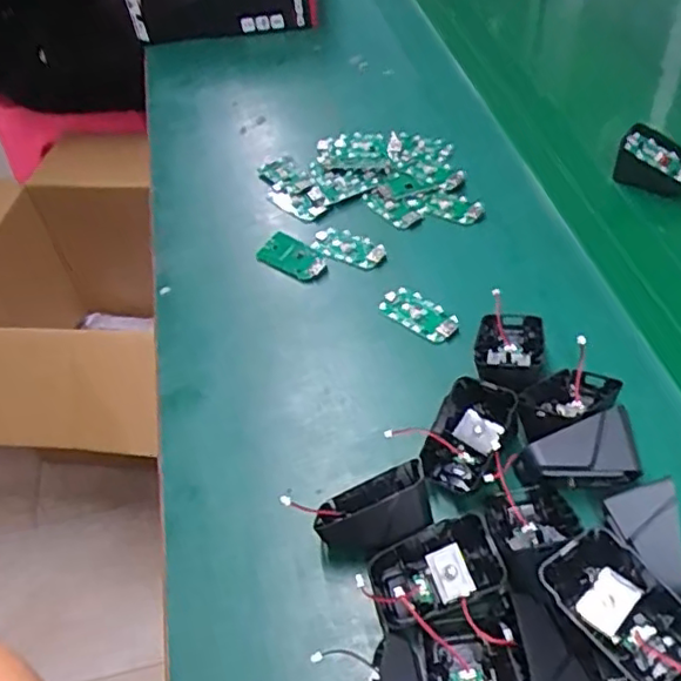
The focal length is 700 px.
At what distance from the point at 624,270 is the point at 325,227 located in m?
0.249

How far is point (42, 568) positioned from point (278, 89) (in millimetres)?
1008

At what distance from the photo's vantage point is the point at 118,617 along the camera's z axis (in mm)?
1194

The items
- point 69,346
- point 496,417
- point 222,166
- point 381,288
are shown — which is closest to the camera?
point 496,417

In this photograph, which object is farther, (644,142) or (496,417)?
(644,142)

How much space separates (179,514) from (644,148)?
49.0cm

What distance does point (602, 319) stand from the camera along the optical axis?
1.724ft

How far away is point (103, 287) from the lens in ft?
4.810

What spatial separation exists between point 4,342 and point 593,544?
966mm

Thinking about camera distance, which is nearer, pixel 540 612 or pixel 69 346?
pixel 540 612

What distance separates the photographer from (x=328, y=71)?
0.794 metres

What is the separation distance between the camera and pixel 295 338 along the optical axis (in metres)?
0.529

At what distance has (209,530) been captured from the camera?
0.424 m

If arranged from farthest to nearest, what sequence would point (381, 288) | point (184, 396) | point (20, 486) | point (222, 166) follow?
point (20, 486), point (222, 166), point (381, 288), point (184, 396)

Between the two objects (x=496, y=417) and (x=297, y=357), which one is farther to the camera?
(x=297, y=357)

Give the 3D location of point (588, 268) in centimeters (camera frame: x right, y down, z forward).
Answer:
(19.9, -5.8, 55.8)

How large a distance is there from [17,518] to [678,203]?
126.6 cm

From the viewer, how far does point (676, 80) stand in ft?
5.349

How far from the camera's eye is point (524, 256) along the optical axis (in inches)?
22.27

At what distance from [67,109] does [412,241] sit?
100.0 centimetres

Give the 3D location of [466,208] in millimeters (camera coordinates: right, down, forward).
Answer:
(111, -116, 612)

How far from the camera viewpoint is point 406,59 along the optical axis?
0.835m

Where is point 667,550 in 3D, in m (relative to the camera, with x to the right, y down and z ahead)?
(0.167, 0.107, 0.355)
